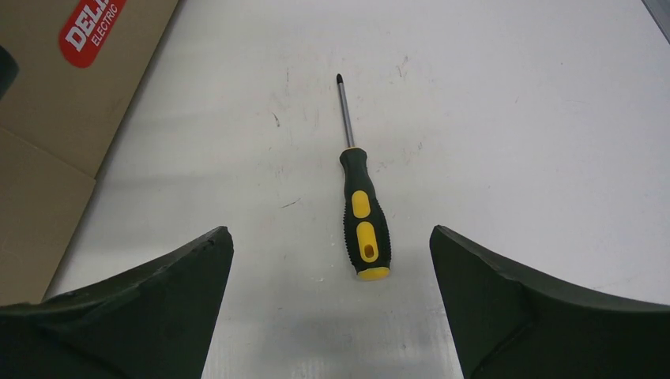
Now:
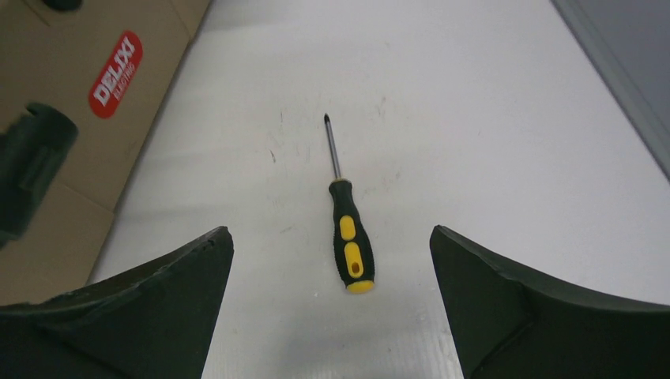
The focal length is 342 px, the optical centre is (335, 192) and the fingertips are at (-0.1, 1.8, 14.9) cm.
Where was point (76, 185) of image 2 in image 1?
[50, 146]
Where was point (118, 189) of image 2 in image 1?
[101, 152]
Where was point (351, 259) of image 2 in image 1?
[365, 241]
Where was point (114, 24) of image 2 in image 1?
out of view
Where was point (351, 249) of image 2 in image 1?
[365, 229]
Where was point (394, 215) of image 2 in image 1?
[414, 191]
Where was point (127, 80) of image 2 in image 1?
[108, 24]
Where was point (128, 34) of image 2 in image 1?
out of view
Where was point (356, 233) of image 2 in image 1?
[370, 212]
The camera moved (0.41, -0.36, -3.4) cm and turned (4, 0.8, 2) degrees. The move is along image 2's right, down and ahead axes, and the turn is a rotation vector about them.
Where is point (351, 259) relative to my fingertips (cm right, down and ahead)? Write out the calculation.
In image 1: (365, 241)
Lens distortion: small, but there's too little parallax to triangulate reliably
Depth ≈ 21.9 cm
Right of the camera = (x - centre x) · depth / focal length = (351 - 335) · 21.9 / 342 = 1.0 cm
Down from the camera = (y - centre y) · depth / focal length = (259 - 192) · 21.9 / 342 = 4.3 cm
Offset = (right, down, depth) - fingertips = (1.0, 4.3, 21.9) - (-0.1, 1.8, 14.9) = (1.1, 2.5, 7.0) cm
If I closed now, would that point be between the fingertips? no
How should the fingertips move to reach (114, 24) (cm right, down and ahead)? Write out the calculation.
In image 1: out of view, so can't triangulate
Depth ≈ 25.0 cm
Right of the camera ≈ -16.3 cm
Down from the camera ≈ -12.5 cm
Offset = (right, down, depth) - fingertips = (-16.3, -12.5, 25.0) - (-0.1, 1.8, 14.9) = (-16.2, -14.3, 10.1) cm
If I closed now, would that point be between the fingertips? no
